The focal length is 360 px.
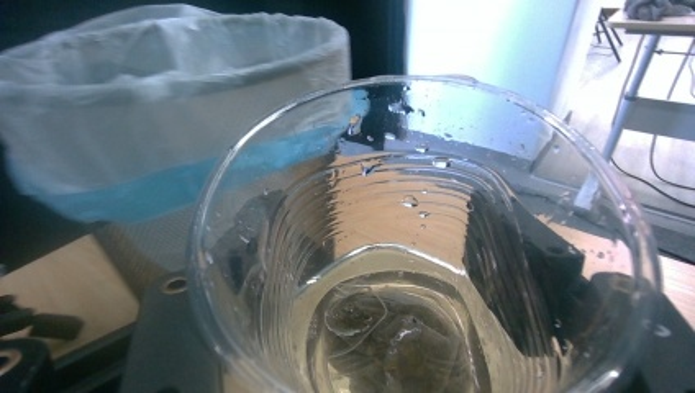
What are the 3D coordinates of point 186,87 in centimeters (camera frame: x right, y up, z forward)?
(-7.8, 5.3, 17.3)

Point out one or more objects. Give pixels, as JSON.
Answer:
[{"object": "clear plastic cup", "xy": [418, 246]}]

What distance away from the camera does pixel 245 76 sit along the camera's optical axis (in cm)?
17.9

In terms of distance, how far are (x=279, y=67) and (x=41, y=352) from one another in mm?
336

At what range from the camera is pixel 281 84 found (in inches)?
7.64

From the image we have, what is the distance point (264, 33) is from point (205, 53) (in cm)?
6.2

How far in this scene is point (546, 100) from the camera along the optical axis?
157.4cm

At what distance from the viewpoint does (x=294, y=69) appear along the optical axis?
0.644 feet

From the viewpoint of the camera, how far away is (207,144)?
0.188 m

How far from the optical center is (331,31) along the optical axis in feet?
0.880

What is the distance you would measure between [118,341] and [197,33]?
317 mm

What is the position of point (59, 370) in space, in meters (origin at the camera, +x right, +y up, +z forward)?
(-0.268, -0.164, 0.331)

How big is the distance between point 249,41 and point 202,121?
0.199 meters

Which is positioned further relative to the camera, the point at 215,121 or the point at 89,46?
the point at 89,46

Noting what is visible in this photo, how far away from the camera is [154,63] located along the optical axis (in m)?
0.332

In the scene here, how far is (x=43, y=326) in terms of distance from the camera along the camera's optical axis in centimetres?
34.2
